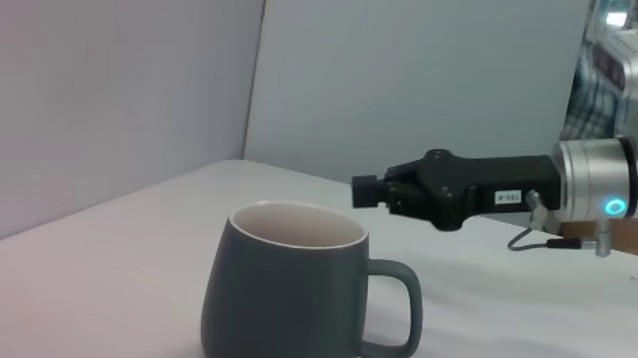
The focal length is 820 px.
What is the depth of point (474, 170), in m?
0.570
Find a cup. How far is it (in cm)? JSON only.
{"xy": [284, 316], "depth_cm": 44.6}
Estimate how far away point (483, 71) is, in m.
0.946
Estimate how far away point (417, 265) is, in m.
0.683
